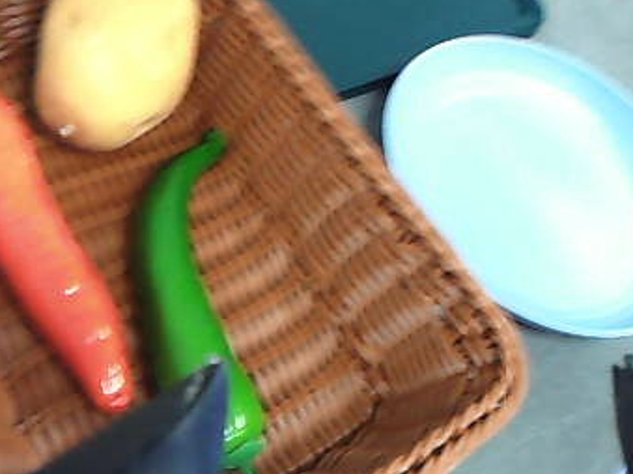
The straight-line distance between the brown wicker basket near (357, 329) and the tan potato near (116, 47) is 0.15 m.
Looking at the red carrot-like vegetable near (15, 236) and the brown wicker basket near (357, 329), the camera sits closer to the red carrot-like vegetable.
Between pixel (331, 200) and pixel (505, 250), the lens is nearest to pixel (331, 200).
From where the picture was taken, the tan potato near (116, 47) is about 0.35 m away.
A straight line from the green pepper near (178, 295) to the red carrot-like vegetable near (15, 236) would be 0.06 m long.
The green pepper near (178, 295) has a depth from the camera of 0.32 m.
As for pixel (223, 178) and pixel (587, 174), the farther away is pixel (587, 174).
